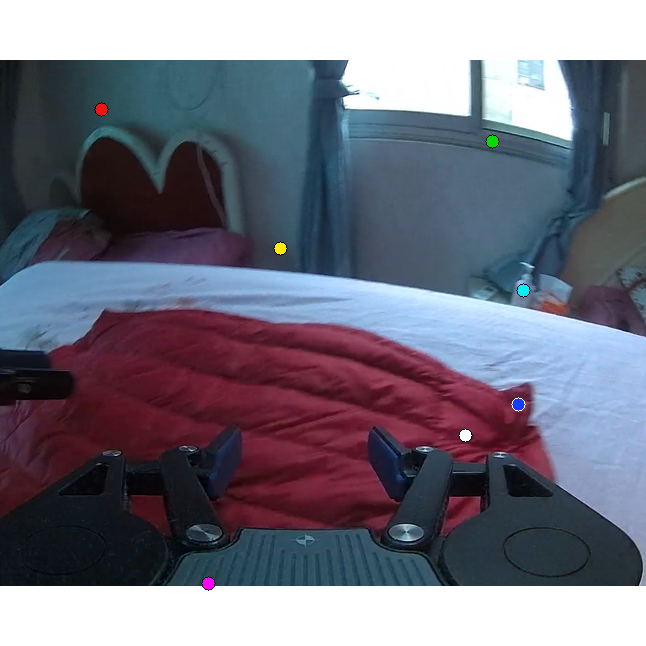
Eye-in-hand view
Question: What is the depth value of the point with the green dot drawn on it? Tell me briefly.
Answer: Somewhere near 37.7 inches.

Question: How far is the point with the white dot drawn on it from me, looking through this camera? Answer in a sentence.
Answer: Its depth is about 8.0 inches.

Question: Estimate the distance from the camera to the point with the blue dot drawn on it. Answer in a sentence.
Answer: I'd say 9.1 inches.

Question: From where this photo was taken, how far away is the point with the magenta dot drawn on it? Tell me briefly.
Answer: Close to 1.6 inches.

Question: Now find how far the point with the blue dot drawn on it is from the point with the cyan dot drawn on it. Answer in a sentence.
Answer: That's roughly 34.4 inches.

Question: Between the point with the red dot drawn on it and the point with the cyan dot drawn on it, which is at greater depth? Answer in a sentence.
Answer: My answer is the point with the red dot drawn on it.

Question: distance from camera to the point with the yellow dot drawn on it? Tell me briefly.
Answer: 54.0 inches, roughly.

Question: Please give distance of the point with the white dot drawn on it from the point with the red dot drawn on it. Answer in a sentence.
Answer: That's roughly 77.6 inches.

